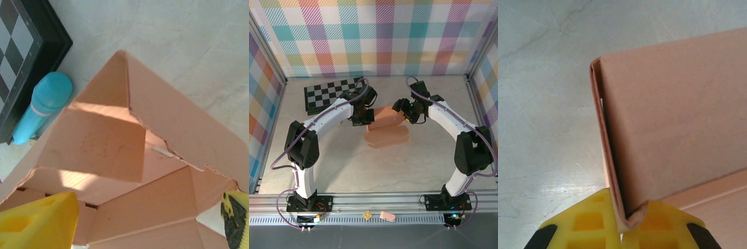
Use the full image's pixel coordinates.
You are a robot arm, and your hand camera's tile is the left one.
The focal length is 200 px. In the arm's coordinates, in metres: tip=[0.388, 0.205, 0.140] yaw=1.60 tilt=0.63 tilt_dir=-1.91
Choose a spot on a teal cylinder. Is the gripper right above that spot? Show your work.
Teal cylinder: at (41, 106)
Spot straight below the gripper: (222, 134)
Gap right in the image ~ -0.238 m
Gap up in the image ~ 0.014 m
Image right, in the arm's axes = (cos(yaw), sin(yaw)) = (cos(1.60), sin(1.60)) = (-0.029, 1.000)
Image up, in the arm's axes = (-sin(yaw), cos(yaw)) = (-1.000, -0.029)
Move = gap right * image right + gap up * image up = -0.238 * (-0.029, 1.000) + 0.014 * (-1.000, -0.029) = (-0.007, -0.238) m
Goal = tip + move = (0.388, 0.205) + (-0.007, -0.238) = (0.381, -0.033) m
Length of the move = sqrt((-0.007)**2 + (-0.238)**2) = 0.238 m
Lined up (within 0.02 m)? 0.238 >= 0.02, so no
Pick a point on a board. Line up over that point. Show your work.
Board: at (13, 42)
Spot straight below the gripper: (222, 134)
Gap right in the image ~ -0.280 m
Gap up in the image ~ 0.103 m
Image right, in the arm's axes = (cos(yaw), sin(yaw)) = (cos(1.60), sin(1.60)) = (-0.029, 1.000)
Image up, in the arm's axes = (-sin(yaw), cos(yaw)) = (-1.000, -0.029)
Move = gap right * image right + gap up * image up = -0.280 * (-0.029, 1.000) + 0.103 * (-1.000, -0.029) = (-0.095, -0.283) m
Goal = tip + move = (0.388, 0.205) + (-0.095, -0.283) = (0.293, -0.078) m
Length of the move = sqrt((-0.095)**2 + (-0.283)**2) = 0.299 m
Lined up already (within 0.02 m)? 0.299 >= 0.02, so no
